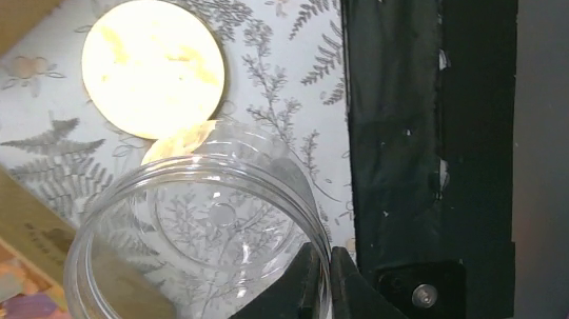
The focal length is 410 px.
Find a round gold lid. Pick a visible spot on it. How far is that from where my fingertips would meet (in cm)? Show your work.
Where the fingertips would meet: at (325, 254), depth: about 14.9 cm
Round gold lid: at (153, 68), depth: about 24.8 cm
Ahead = object depth - fingertip depth = 24.8 - 14.9 = 9.9 cm
Right of the fingertips: about -10.5 cm
Down from the fingertips: about -10.0 cm
Straight-line distance = sqrt(ahead^2 + right^2 + down^2) = sqrt(9.9^2 + (-10.5)^2 + (-10.0)^2) = 17.6 cm
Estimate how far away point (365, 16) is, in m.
0.269
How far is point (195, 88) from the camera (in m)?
0.253
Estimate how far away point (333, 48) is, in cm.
27.0
